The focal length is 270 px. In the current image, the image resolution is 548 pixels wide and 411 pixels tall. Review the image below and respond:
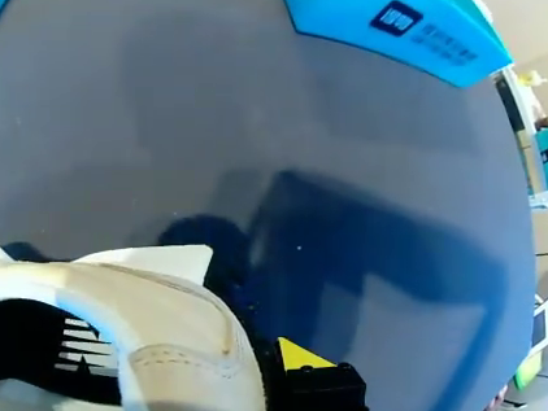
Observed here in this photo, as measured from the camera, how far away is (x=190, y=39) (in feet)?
0.756

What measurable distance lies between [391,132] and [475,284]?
263 millimetres

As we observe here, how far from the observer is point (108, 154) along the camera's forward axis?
18.6 centimetres

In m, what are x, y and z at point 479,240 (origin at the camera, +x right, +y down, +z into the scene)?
(0.326, 0.042, 0.339)

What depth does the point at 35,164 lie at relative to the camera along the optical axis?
0.161 meters

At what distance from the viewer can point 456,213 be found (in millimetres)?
320

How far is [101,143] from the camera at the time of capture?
0.609 ft

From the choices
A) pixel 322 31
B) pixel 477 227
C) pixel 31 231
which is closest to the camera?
pixel 31 231

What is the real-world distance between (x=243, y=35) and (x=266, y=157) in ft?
0.480

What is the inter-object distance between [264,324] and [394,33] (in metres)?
0.368

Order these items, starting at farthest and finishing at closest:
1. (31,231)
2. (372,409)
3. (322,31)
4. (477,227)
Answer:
(477,227) > (322,31) > (372,409) > (31,231)

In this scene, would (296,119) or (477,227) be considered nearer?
(296,119)

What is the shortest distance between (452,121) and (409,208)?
0.216 m

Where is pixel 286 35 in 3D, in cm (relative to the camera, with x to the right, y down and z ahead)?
(1.7, -19.7, 27.2)

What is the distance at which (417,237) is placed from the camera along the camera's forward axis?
28.1cm

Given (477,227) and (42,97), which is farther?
(477,227)

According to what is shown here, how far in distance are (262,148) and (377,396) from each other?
0.282 m

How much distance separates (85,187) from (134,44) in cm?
15.0

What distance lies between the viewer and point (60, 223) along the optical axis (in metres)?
0.163

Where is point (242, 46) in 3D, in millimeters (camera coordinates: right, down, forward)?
(-29, -167, 248)

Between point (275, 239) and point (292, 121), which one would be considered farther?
point (292, 121)

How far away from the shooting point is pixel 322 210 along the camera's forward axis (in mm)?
241

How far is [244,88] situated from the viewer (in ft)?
0.782
